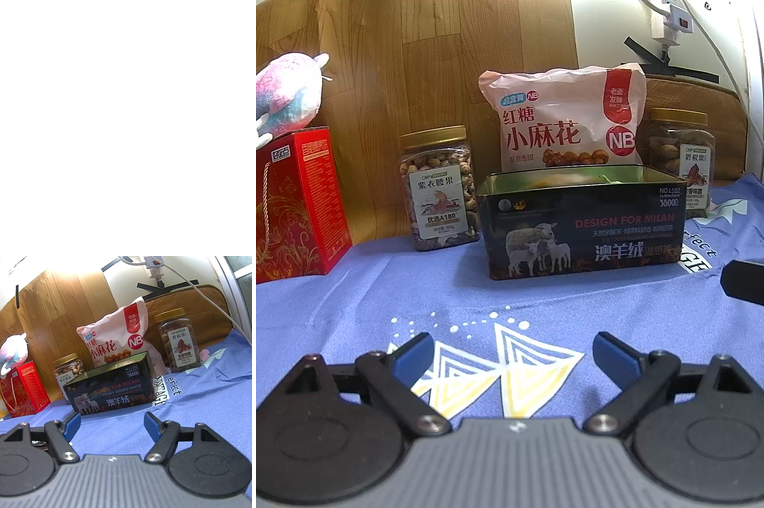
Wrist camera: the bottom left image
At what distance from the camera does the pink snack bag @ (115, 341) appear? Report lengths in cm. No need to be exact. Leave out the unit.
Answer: 39
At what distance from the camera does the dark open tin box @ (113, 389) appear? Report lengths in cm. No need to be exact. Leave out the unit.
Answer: 28
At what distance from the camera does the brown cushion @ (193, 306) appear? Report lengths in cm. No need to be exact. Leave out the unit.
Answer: 38
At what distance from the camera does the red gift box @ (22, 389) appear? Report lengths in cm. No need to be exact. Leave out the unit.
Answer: 42
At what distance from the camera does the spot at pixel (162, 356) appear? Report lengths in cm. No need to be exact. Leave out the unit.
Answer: 41
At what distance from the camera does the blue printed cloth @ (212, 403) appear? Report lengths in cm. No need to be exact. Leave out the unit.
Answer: 19
